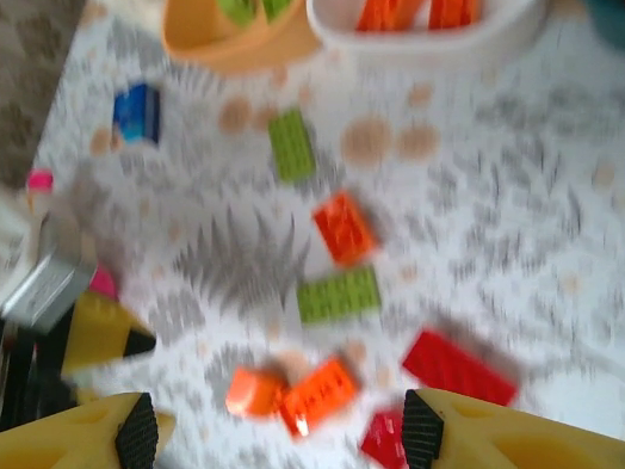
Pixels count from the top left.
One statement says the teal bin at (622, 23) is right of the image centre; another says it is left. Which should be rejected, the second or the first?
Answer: the second
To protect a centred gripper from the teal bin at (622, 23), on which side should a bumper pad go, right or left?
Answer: right
